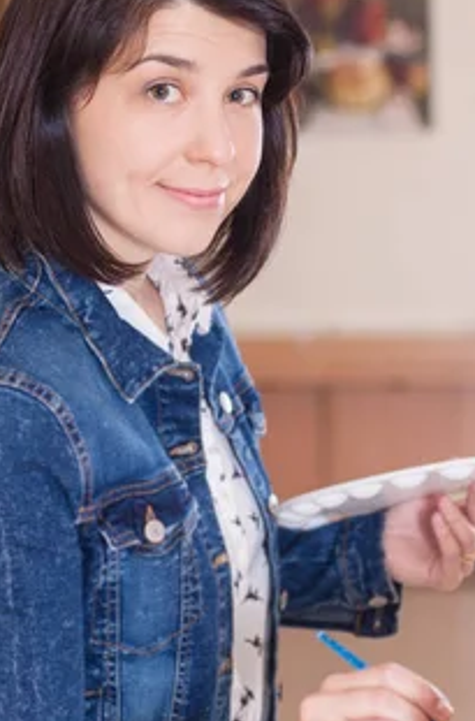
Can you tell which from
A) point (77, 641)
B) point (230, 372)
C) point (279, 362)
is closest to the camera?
point (77, 641)

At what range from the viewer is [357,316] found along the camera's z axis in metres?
8.45

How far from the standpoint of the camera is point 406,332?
8365 mm

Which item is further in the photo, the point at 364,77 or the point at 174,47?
the point at 364,77

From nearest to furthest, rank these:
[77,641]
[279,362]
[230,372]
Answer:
1. [77,641]
2. [230,372]
3. [279,362]

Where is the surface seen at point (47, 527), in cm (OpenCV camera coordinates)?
(-14, 13, 134)

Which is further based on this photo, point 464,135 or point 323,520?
point 464,135

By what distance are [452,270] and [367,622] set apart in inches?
260

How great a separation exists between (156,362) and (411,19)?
7.05 m

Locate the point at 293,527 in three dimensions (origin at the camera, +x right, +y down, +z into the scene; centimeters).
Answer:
(6, 17, 180)

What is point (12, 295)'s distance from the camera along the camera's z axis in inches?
57.6

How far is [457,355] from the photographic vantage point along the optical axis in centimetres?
771

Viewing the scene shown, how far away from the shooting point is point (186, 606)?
1.47 metres

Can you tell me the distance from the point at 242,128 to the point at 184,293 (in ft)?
0.76

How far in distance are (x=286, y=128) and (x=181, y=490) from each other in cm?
44

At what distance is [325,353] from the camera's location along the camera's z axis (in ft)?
25.7

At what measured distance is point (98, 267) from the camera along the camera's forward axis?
1501mm

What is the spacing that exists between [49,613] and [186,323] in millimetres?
437

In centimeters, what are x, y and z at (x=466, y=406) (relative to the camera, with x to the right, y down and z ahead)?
(102, 21, 774)

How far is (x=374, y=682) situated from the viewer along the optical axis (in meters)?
1.19

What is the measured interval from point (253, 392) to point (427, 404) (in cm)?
603

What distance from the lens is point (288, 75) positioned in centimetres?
164
